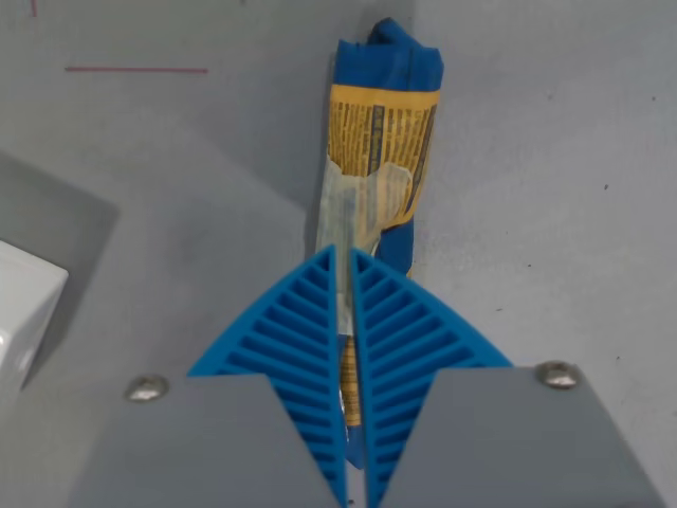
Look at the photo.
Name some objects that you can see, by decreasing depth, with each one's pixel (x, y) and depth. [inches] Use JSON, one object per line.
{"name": "white box", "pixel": [31, 287], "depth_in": 8.7}
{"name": "blue and yellow wrapper", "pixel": [384, 95], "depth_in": 7.0}

